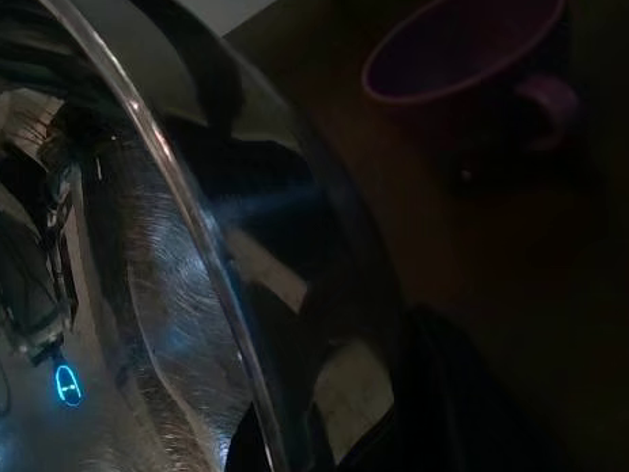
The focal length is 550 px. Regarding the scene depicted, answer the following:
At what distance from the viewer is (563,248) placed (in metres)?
0.237

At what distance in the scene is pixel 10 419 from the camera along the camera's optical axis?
0.600 ft

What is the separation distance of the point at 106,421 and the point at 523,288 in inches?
6.80

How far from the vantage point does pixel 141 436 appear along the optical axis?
175 millimetres

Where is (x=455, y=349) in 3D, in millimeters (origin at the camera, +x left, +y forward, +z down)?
(-20, 77, 16)

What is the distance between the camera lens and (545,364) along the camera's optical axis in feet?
0.689

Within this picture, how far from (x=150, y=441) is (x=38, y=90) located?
110 millimetres

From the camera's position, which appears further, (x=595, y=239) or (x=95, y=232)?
(x=595, y=239)

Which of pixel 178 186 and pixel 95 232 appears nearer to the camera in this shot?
pixel 178 186

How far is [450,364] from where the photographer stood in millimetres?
75

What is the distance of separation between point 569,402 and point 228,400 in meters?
0.123

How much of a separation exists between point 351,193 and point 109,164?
0.301ft

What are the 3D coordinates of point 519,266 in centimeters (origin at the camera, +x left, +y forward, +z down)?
(-9.0, 24.4, 1.4)

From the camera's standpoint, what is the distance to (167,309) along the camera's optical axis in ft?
0.529

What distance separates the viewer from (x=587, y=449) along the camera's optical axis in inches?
7.20

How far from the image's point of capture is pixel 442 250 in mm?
270

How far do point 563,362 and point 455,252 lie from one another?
75mm

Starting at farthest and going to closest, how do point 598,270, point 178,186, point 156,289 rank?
point 598,270 → point 156,289 → point 178,186

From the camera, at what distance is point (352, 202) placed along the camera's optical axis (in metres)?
0.079

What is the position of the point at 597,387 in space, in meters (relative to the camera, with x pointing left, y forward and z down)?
(-0.100, 0.194, 0.053)

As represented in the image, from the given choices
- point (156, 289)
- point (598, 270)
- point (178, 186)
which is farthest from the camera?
point (598, 270)

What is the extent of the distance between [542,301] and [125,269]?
165 mm

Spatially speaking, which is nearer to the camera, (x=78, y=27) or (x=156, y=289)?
(x=78, y=27)
